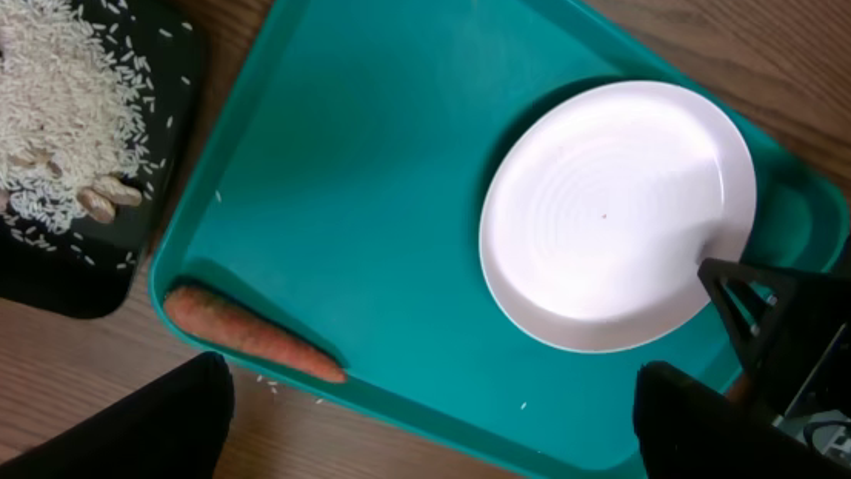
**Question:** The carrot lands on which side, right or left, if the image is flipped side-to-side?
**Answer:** right

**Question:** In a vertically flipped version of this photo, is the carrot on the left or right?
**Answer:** left

